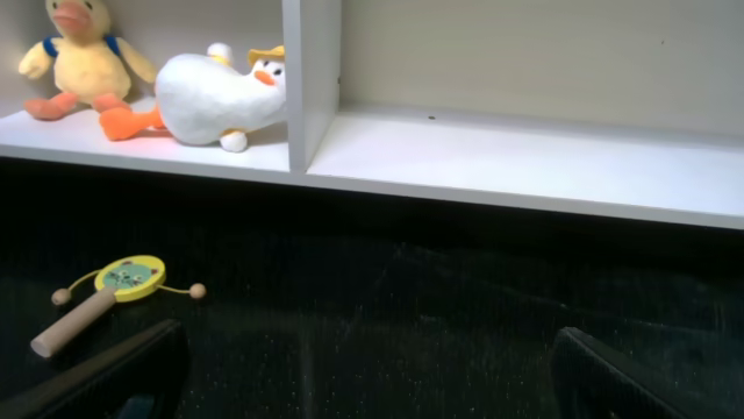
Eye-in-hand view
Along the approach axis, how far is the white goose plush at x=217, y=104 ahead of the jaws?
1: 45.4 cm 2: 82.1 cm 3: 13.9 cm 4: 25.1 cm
4
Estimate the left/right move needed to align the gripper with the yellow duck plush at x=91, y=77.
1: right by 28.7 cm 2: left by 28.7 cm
2
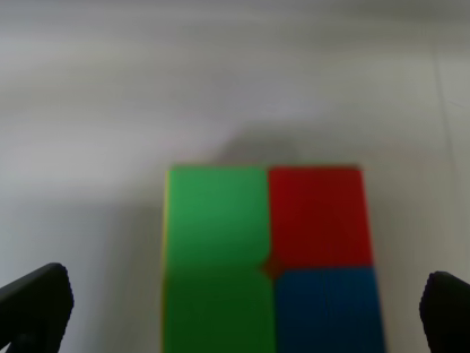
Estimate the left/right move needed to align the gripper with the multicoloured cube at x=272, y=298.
Right by 0.6 cm.
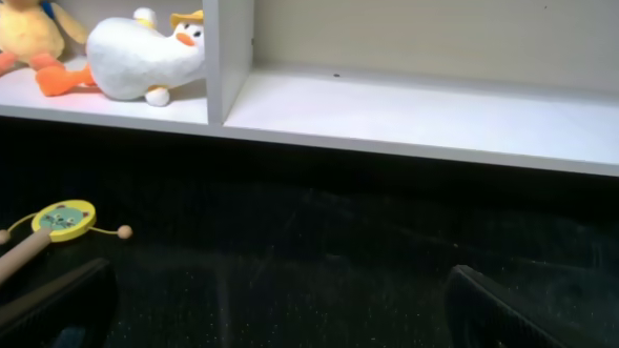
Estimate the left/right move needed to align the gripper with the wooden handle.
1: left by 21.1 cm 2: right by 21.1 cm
1
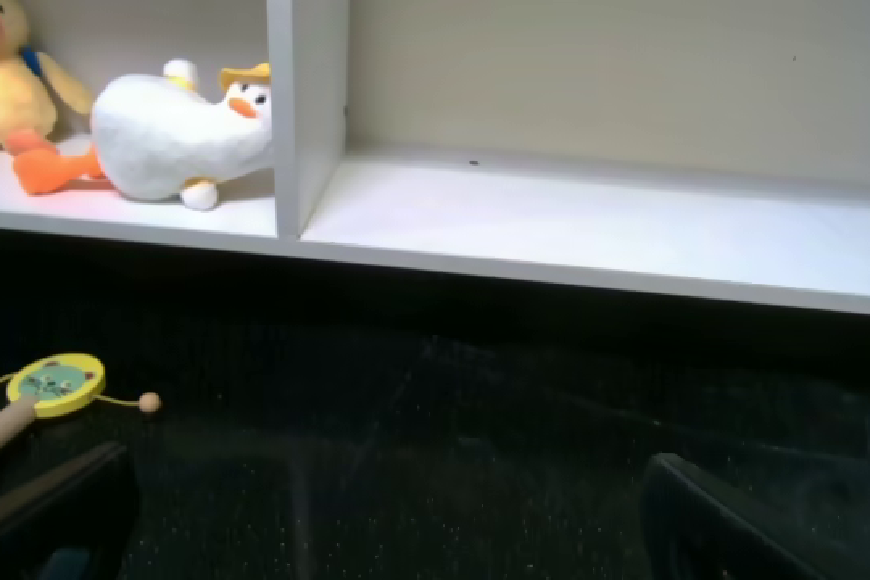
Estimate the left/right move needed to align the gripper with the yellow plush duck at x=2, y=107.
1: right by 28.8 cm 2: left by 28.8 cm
2
